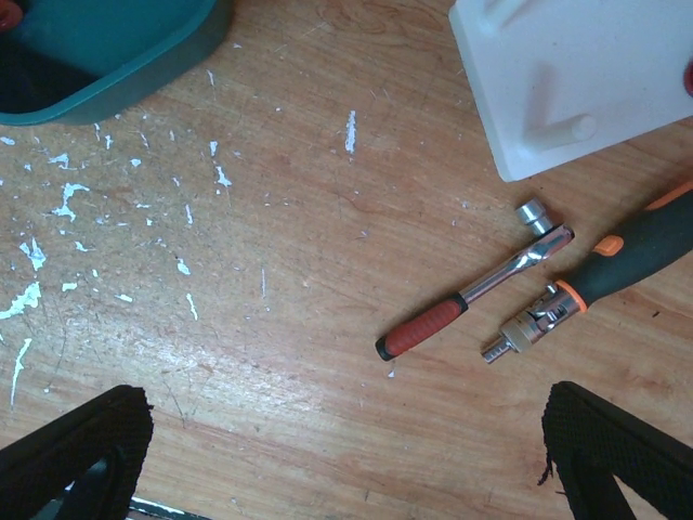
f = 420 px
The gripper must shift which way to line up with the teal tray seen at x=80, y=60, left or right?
Left, that's it.

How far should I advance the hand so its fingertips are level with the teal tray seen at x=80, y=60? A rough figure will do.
About 21 cm, forward only.

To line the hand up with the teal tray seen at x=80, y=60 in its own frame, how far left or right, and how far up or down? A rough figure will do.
You'd move 17 cm to the left and 7 cm up.

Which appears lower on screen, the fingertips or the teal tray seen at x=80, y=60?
In the picture, the fingertips appear lower than the teal tray seen at x=80, y=60.

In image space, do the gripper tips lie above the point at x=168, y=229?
No.

